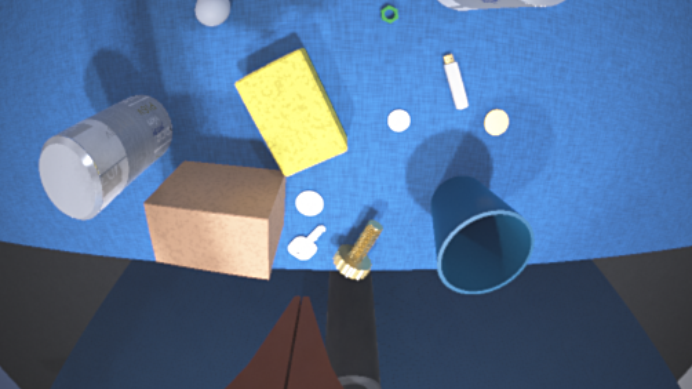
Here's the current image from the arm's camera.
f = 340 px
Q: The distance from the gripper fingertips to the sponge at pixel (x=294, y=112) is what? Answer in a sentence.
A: Distance from the claw tips to the sponge at pixel (x=294, y=112) is estimated at 16.9 centimetres.
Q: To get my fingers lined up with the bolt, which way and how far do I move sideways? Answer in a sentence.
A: To be in line with the bolt, the fingertips should slide 2.4 centimetres right.
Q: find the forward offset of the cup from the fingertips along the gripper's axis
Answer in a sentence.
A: The forward offset of the cup from the gripper's fingertips along the gripper's axis is 16.5 centimetres.
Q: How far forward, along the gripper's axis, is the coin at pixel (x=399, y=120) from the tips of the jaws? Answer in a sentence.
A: The approach depth from the fingertips to the coin at pixel (x=399, y=120) is about 19.7 centimetres.
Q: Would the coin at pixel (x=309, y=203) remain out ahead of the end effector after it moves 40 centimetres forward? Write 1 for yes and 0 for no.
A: 0
